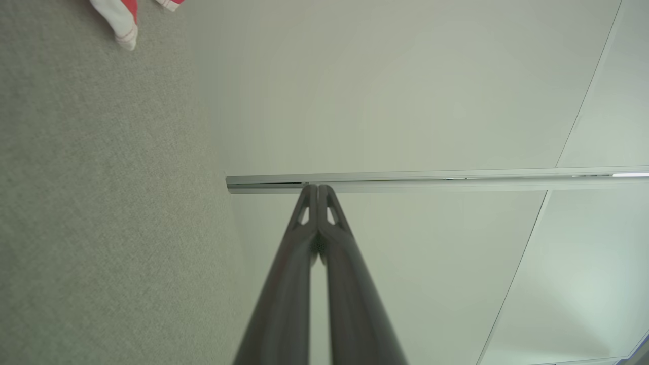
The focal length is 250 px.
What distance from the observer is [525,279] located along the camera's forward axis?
828 millimetres

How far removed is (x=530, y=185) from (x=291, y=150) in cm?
69.2

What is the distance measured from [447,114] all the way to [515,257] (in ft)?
1.791

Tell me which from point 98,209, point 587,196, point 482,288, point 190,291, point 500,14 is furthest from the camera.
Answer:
point 482,288

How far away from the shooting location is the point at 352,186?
733 mm

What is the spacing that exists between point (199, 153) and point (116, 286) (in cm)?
17.1

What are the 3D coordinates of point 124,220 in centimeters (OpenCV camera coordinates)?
(-15.4, 3.6, 18.7)

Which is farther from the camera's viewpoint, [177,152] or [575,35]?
[575,35]

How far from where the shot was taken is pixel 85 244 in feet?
0.507

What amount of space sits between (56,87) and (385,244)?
31.61 inches

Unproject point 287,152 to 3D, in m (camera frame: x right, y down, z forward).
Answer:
(-0.107, -0.060, 0.709)

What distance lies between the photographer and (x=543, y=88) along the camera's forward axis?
617 mm

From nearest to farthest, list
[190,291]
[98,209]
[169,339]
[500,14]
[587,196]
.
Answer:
[98,209] < [169,339] < [190,291] < [500,14] < [587,196]

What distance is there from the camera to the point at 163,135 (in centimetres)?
23.9

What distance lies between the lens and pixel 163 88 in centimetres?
24.3

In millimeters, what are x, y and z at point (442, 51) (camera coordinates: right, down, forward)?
(279, -292, 594)

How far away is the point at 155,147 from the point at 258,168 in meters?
0.503

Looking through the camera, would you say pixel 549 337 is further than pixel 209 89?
Yes

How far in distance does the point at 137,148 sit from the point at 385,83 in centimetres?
56.1

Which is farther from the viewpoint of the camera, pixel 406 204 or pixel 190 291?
pixel 406 204

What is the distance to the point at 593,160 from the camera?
0.670 metres

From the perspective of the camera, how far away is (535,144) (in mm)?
679

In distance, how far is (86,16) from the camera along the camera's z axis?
6.24 inches
